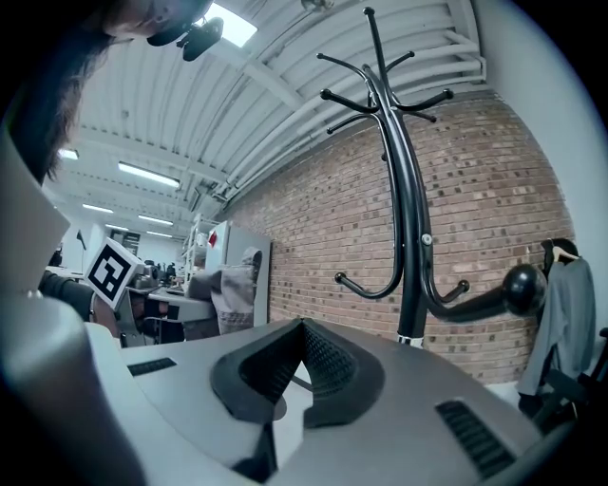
(1) Checking: how far is the spot at (295, 266) from my camera right now? Roughly is fine.
Solution: 4 feet
(2) How far away does the spot at (363, 202) sit from the point where this was shot? Roughly is fine.
Solution: 3 feet
(3) Tell me the distance from the viewpoint to the spot at (289, 206). Roughly is fine.
Solution: 5 feet
(4) Depth reading at the spot at (316, 269)? Roughly is fine.
Solution: 4 feet
(5) So how far away from us is the spot at (372, 144) in this picture? Roughly is fine.
Solution: 3 feet
(6) does the spot at (396, 180) sit closer to the lens than the spot at (232, 180) does
True or false?
Solution: true
